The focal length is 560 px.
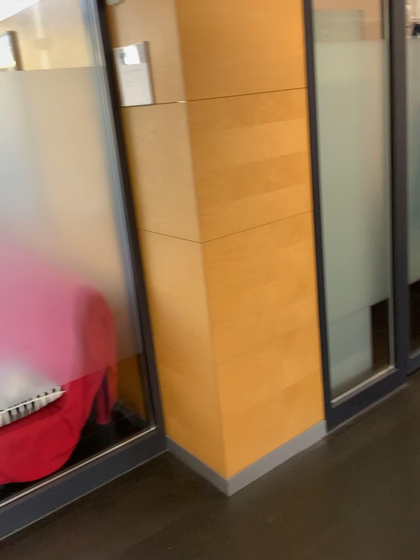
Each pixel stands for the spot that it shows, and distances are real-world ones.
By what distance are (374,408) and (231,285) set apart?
45.5 inches

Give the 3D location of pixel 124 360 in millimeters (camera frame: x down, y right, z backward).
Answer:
(385, -409, -2737)

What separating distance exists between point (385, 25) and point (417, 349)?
1770 millimetres

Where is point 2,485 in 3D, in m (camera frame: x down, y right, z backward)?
(0.84, -0.85, -2.37)

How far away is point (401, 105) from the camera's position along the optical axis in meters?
2.81

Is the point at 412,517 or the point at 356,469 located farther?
the point at 356,469

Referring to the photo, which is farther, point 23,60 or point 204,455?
point 23,60

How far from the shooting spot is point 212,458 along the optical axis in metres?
2.37

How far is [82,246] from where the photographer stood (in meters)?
2.31

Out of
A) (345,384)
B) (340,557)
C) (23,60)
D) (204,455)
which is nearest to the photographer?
(340,557)

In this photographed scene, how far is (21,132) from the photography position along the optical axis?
2.05 m

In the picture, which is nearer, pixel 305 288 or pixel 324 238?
pixel 305 288

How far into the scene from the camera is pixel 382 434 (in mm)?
2630

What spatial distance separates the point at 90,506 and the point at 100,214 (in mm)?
1207

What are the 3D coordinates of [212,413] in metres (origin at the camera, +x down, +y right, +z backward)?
(0.53, 0.01, -2.27)

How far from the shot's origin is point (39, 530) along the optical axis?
7.50 feet

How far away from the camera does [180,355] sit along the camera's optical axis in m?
2.29

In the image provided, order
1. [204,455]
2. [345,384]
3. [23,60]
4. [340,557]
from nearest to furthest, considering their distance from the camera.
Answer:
[340,557]
[204,455]
[23,60]
[345,384]

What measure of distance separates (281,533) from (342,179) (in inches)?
60.2

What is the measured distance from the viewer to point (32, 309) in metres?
2.23

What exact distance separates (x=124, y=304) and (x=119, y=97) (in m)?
0.89

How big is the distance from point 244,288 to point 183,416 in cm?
62

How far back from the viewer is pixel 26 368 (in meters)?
2.27
